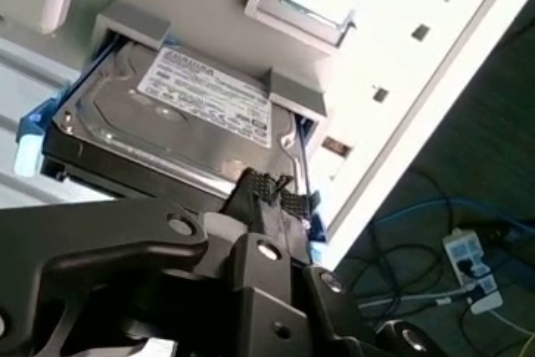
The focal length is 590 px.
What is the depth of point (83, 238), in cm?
9.5
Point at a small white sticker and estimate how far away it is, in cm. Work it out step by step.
Location: (183, 83)
Edges: (150, 67), (269, 122)
Apparent size = √((269 − 150)² + (122 − 67)²) = 131 px
Physical size ≈ 6.1 cm
Depth = focal length × physical size ÷ apparent size = 590 × 6.1 ÷ 131 = 27.5 cm
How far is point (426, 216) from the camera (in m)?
1.28
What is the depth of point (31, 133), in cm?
18.9
